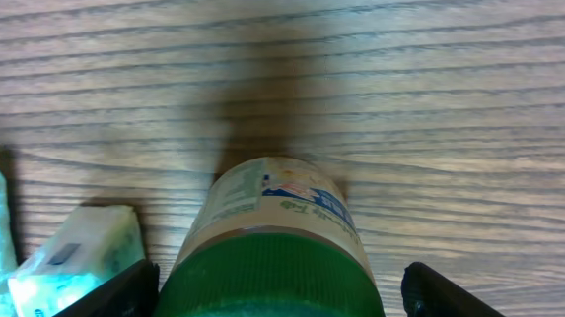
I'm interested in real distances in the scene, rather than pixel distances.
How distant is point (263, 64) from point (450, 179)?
0.326ft

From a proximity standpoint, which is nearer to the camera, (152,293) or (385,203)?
(152,293)

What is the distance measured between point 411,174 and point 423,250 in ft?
0.145

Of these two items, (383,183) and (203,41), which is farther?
(383,183)

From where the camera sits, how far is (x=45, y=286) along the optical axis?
0.106 metres

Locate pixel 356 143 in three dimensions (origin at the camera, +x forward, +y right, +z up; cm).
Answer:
(14.0, 3.3, 0.7)

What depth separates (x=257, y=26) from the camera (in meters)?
0.124

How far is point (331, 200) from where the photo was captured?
0.118m

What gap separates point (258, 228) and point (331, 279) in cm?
2.3

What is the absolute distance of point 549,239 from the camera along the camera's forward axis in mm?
158

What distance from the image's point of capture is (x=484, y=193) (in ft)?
0.488

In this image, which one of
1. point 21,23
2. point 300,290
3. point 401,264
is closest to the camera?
point 300,290

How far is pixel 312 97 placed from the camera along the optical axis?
133 mm

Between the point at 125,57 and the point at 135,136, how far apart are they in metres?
0.033

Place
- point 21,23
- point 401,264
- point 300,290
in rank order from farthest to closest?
point 401,264 > point 21,23 > point 300,290

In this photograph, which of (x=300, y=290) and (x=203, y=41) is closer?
(x=300, y=290)

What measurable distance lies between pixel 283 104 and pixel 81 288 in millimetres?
99

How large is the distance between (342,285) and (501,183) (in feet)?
0.375

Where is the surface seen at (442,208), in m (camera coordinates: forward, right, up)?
(0.152, 0.077, -0.024)

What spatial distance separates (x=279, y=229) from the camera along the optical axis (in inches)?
3.41

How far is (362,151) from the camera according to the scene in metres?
0.142

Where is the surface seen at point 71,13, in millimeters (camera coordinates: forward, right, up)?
(123, -80, 55)

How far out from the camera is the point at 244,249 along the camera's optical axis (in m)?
0.080
